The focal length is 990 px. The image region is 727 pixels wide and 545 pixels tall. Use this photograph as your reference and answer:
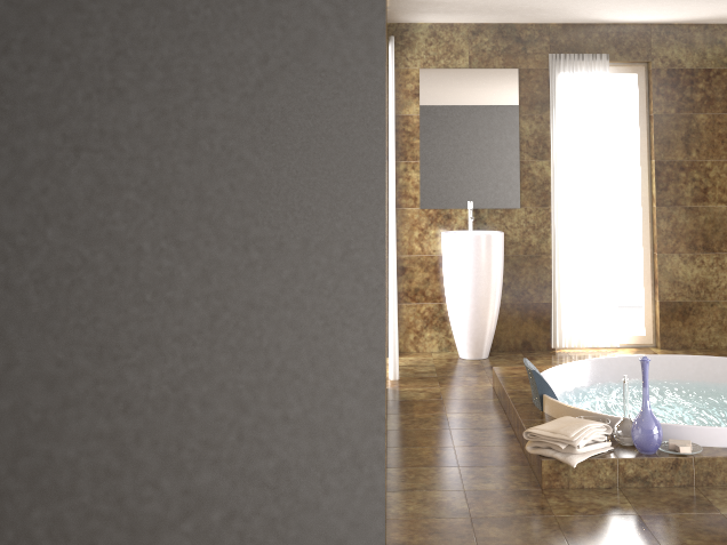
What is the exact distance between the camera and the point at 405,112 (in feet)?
24.7

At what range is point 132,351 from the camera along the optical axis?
152 inches

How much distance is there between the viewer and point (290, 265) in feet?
12.5

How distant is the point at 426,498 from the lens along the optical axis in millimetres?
4428

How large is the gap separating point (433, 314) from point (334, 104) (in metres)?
4.09

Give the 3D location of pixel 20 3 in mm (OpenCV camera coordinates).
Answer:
(-1318, -1019, 3744)

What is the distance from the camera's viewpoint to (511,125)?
7509 millimetres

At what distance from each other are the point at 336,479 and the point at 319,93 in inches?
56.1

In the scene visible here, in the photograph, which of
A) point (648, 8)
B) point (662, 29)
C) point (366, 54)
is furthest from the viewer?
point (662, 29)

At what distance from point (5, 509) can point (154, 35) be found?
5.89 ft

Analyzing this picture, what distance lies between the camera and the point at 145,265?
383 cm

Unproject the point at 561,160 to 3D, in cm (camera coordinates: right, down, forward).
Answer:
(152, -84, 753)

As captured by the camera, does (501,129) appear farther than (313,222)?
Yes

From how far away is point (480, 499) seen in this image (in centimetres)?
440

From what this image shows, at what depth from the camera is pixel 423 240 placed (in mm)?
7623

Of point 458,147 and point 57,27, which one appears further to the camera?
point 458,147

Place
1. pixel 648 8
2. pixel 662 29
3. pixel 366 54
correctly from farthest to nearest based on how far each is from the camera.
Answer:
pixel 662 29, pixel 648 8, pixel 366 54

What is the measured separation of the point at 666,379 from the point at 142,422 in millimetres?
3543

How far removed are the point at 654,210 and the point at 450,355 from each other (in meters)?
1.92

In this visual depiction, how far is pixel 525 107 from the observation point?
7498 mm

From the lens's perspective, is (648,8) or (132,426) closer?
(132,426)

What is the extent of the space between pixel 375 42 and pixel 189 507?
1838mm

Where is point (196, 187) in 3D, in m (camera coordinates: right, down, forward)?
(-0.63, -0.32, 3.80)
